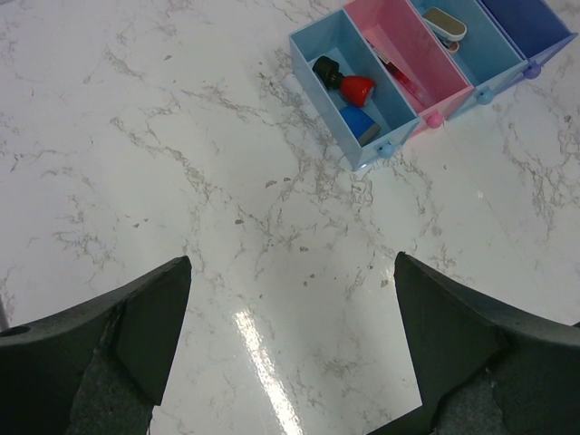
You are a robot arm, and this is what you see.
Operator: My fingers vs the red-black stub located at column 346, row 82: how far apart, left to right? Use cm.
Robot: 6.5 centimetres right, more or less.
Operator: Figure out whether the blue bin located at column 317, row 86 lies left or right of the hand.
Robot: I'd say right.
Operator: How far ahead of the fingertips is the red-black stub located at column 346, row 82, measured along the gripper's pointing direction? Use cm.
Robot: Around 32.1 centimetres to go.
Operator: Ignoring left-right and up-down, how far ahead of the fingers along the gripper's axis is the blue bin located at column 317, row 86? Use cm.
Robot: The blue bin located at column 317, row 86: 29.5 centimetres.
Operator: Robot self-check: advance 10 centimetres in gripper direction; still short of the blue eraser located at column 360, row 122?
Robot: yes
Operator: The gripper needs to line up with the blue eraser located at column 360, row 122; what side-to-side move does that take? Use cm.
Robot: My estimate is 8.2 centimetres right.
